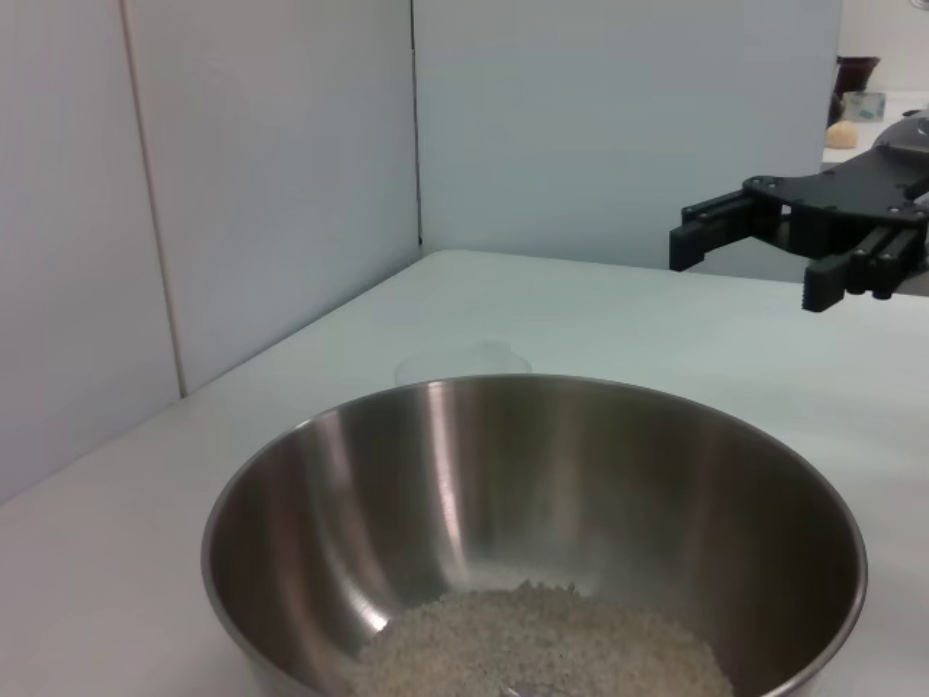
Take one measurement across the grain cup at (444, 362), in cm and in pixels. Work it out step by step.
Actual size: about 9.3 cm
Edges: (396, 367), (521, 355)
Size in pixels = sqrt((521 - 396)^2 + (367 - 355)^2) = 126 px
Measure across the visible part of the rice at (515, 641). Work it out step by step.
Actual size: about 13.3 cm
Edges: (370, 641), (704, 641)
Size in pixels = 704 - 370 = 334 px
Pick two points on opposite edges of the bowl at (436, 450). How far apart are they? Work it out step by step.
Actual size: about 21.0 cm
Edges: (205, 535), (861, 535)
Size in pixels = 861 - 205 = 656 px
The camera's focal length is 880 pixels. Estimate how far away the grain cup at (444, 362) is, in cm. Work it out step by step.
Depth = focal length * actual size / size in pixels = 880 * 9.3 / 126 = 65.0 cm
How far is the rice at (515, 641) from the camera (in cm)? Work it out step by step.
Depth = focal length * actual size / size in pixels = 880 * 13.3 / 334 = 35.0 cm
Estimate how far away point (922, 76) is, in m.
2.117
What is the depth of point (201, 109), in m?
0.573
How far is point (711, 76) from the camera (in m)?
0.793
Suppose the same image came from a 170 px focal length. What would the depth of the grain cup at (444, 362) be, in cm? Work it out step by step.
Depth = focal length * actual size / size in pixels = 170 * 9.3 / 126 = 12.5 cm
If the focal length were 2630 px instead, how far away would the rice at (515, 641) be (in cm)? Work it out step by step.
Depth = focal length * actual size / size in pixels = 2630 * 13.3 / 334 = 104.7 cm
